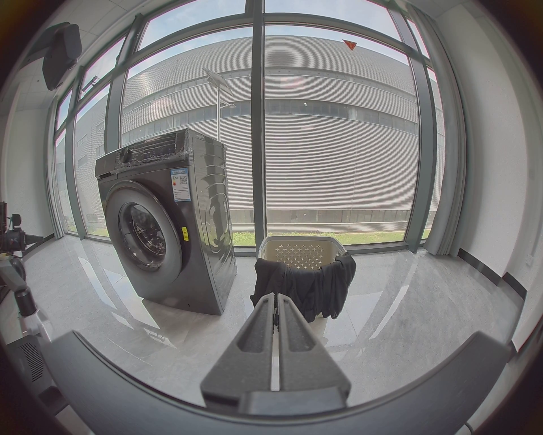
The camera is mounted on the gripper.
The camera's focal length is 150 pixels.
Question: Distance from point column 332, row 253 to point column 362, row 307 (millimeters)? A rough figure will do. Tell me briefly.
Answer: Around 365 millimetres, point to point.

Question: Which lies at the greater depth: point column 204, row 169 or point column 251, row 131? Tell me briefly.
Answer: Point column 251, row 131 is farther.

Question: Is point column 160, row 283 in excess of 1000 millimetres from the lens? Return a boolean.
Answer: False

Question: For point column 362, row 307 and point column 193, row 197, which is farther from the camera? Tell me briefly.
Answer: Point column 362, row 307 is farther.

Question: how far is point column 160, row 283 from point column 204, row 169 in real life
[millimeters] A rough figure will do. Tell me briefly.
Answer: About 535 millimetres apart.

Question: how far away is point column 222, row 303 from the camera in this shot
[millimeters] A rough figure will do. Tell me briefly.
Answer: Close to 655 millimetres.

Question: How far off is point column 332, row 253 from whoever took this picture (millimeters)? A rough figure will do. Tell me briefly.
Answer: That's 713 millimetres.

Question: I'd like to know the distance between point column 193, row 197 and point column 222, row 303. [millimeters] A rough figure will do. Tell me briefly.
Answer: That's roughly 542 millimetres.

